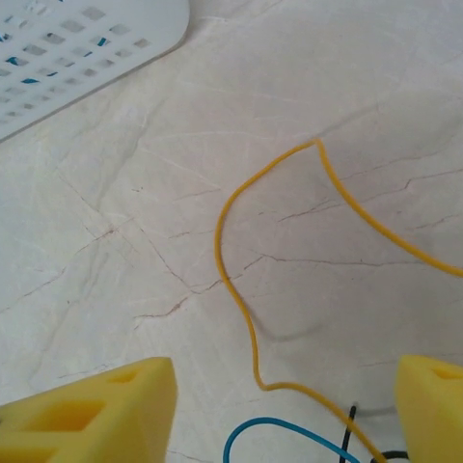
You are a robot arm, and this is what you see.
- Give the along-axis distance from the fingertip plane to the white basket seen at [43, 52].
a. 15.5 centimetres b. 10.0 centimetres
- b.
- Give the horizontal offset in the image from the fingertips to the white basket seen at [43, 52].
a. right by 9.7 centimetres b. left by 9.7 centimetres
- b.
